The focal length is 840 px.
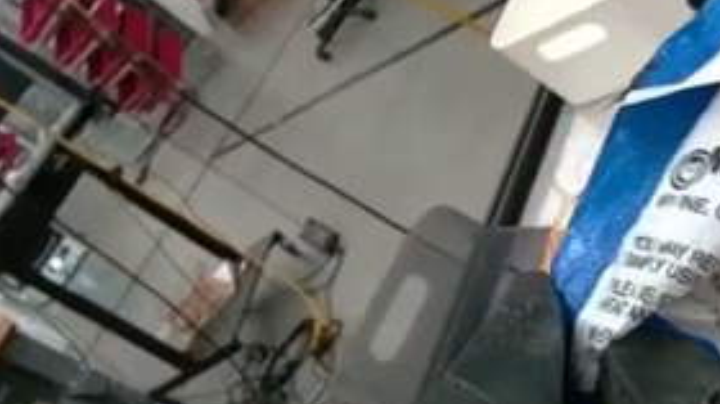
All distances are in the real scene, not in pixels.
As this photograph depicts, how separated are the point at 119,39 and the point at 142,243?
250.4cm

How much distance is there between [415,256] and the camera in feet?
1.706

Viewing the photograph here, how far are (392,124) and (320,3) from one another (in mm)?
2168

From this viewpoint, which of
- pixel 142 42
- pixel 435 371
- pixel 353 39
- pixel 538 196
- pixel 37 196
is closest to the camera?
pixel 435 371

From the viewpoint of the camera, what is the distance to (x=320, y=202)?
11.628 ft

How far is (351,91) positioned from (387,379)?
144.23 inches

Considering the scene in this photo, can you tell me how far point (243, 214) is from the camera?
4239mm

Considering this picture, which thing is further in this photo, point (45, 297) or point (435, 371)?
point (45, 297)

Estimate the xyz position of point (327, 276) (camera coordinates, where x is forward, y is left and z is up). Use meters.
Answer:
(3.049, 0.101, -0.265)

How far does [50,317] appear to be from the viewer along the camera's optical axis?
3.217 meters

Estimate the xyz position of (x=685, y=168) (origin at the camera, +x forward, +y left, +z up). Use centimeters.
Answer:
(8.6, -3.5, 0.4)

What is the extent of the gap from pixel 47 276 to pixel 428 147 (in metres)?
1.368

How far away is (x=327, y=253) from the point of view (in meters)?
3.159

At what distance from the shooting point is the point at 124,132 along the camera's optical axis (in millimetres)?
5932

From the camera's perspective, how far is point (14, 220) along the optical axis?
9.430 feet

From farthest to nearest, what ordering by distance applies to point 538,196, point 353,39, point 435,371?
point 353,39
point 538,196
point 435,371

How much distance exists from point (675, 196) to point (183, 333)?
332.3 cm

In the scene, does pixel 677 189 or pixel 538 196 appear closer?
pixel 677 189

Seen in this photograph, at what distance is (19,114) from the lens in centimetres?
284.4

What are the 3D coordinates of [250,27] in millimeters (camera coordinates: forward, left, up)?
(6231, 768, 1278)

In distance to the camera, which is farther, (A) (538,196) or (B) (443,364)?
(A) (538,196)

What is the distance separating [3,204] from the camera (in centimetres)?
283.6

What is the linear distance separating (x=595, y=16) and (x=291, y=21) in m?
5.321
